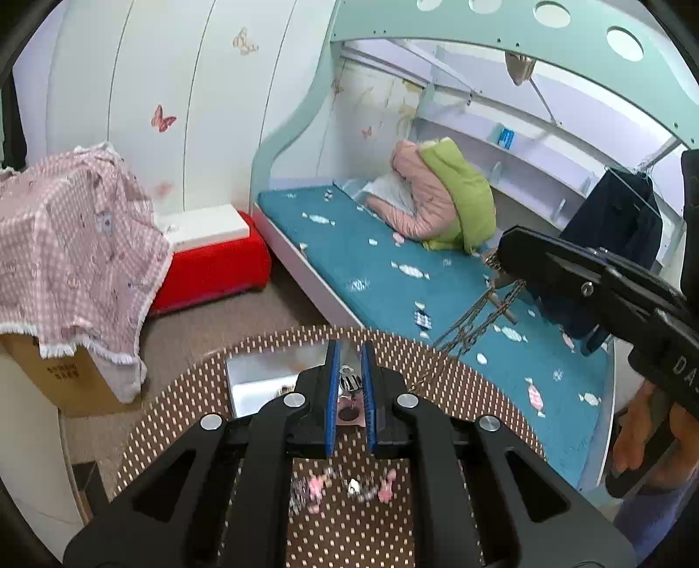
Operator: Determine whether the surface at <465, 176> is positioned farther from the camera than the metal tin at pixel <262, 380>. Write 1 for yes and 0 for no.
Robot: 1
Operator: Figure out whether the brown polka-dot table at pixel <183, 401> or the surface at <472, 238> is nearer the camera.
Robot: That would be the brown polka-dot table at pixel <183, 401>.
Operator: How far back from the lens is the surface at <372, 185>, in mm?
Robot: Around 1433 mm.
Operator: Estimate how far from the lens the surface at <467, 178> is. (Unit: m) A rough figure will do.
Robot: Close to 1.22 m.
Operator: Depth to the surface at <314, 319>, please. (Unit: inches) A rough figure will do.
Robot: Estimated at 54 in.
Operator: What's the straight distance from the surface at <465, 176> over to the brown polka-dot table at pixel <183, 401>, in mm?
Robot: 1434 mm
